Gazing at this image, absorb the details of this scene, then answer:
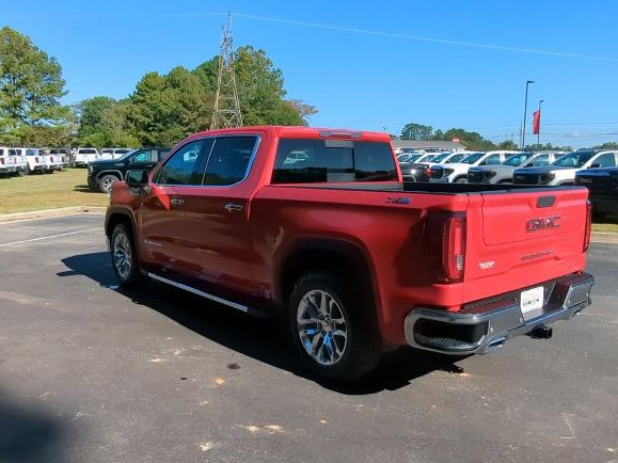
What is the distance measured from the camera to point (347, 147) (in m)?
5.23

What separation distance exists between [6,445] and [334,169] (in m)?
3.30

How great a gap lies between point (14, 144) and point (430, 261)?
173 feet

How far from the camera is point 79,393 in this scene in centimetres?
396

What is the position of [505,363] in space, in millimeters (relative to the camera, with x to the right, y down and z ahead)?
(1611, 1081, 4514)

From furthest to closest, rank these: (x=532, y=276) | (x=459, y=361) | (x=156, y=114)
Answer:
1. (x=156, y=114)
2. (x=459, y=361)
3. (x=532, y=276)

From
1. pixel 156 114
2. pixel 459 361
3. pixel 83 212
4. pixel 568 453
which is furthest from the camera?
pixel 156 114

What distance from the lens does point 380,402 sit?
3800 mm

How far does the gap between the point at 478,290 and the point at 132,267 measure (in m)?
4.57

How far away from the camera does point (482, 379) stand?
420cm

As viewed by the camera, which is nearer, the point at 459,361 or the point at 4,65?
the point at 459,361

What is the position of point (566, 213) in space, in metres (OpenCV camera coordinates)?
(1.88, -0.13, 4.01)

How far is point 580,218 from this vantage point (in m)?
4.18

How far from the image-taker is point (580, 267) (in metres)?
4.32

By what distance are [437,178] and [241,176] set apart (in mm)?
17629

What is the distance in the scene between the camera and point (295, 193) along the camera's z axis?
4.17m

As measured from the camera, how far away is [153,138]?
68255 millimetres

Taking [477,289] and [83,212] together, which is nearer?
[477,289]

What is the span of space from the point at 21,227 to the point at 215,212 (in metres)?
9.45

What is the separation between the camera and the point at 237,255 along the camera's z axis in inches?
189

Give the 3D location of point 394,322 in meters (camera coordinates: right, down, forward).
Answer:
(0.55, 0.58, 3.53)

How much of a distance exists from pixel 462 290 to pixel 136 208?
4.34 meters

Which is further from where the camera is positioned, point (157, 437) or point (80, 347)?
point (80, 347)
